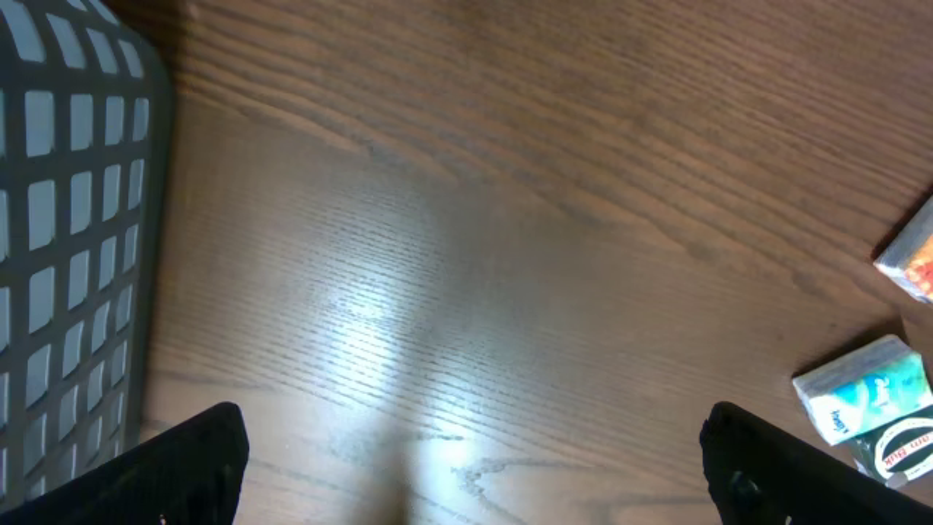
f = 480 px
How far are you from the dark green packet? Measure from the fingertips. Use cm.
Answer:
41.7 centimetres
